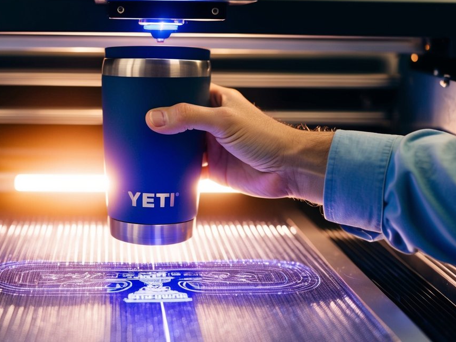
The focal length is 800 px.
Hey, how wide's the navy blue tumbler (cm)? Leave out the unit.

8.6

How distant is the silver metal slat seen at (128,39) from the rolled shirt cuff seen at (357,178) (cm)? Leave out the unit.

27.6

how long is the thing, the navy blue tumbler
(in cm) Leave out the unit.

17.0

